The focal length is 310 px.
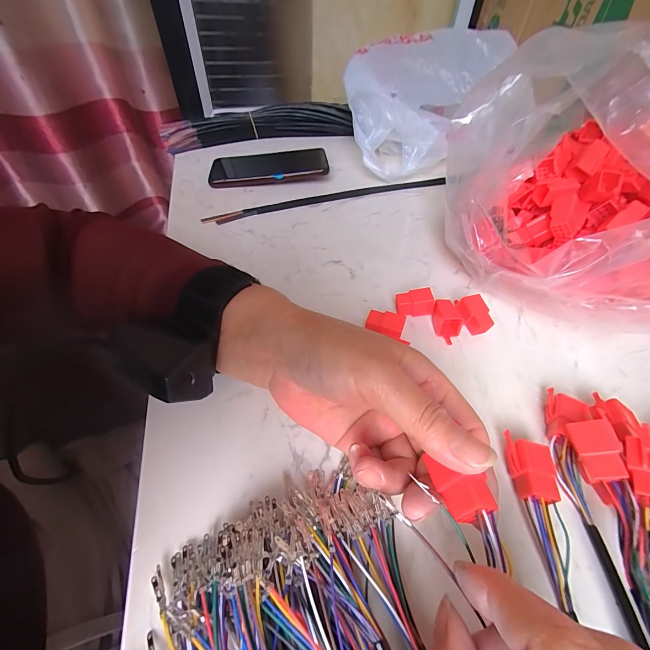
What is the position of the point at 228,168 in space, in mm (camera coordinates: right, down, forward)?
(-139, -226, 446)

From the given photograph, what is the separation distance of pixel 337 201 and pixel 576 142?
0.818ft

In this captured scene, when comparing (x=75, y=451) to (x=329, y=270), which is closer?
(x=329, y=270)

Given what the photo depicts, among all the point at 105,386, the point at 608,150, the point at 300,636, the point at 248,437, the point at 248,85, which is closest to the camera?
the point at 300,636

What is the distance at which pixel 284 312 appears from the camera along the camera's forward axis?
0.563 ft

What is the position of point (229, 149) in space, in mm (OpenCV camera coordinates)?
(-154, -283, 500)

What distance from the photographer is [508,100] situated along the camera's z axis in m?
0.304

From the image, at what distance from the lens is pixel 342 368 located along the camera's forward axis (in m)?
0.144

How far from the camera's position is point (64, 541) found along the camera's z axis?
276 mm

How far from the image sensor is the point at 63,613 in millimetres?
242

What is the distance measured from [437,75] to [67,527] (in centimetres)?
68.1

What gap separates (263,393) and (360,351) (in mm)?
103

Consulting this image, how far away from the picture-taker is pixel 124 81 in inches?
22.64

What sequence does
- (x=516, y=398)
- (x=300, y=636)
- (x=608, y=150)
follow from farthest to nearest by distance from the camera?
(x=608, y=150) → (x=516, y=398) → (x=300, y=636)

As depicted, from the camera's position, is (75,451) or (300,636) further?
(75,451)

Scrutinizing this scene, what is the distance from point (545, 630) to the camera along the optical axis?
0.272 feet

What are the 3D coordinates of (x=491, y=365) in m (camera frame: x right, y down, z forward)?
(0.131, 0.031, 0.243)

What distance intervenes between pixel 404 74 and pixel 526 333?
37.9cm

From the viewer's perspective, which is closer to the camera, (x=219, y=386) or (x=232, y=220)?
(x=219, y=386)

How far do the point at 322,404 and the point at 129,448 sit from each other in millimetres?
327

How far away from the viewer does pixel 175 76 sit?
537 millimetres

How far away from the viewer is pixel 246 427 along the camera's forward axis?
0.207m

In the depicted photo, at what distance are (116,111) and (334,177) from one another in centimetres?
56.4
